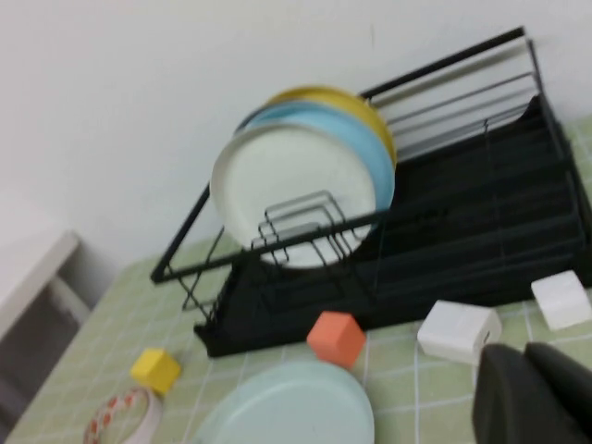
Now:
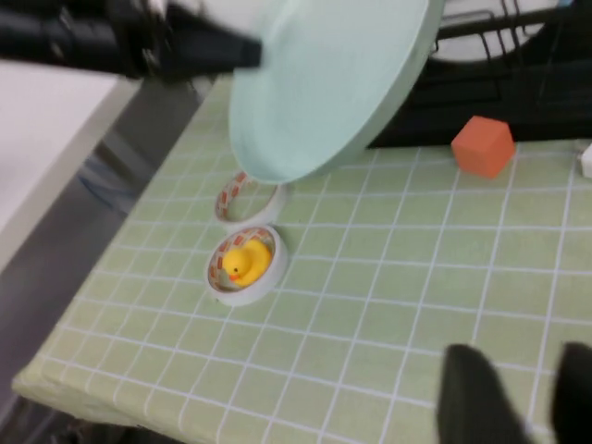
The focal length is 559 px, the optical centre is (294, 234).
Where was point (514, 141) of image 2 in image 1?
[363, 329]
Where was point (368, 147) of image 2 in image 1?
[237, 352]
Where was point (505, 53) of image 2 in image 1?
[341, 257]
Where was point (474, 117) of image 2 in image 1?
[323, 312]
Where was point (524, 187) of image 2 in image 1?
[378, 371]
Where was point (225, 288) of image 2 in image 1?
out of view
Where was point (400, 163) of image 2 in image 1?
[268, 364]
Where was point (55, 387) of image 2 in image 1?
out of view
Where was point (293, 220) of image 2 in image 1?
[167, 440]
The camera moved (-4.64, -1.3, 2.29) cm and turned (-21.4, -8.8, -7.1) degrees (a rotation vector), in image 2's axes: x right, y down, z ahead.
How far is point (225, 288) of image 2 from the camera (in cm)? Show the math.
In image 1: out of view, so can't triangulate
Depth by eye ≈ 58.0 cm
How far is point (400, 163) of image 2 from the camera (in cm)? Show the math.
In image 1: (268, 364)
Lens distortion: small
Corrected for the turn = (268, 364) rotated by (21.4, 8.8, 7.1) degrees = (352, 154)
Parallax in x = 352 - 400 = -48 px
Pixels from centre = 352 - 294 = 58 px
Depth = (focal length × move right - pixels from centre × move ahead) / parallax = (559 × (-4.64) - 58 × 2.29) / (-48) = (-2593.76 - 132.82) / (-48) = -2726.58 / (-48) = 56.8 cm
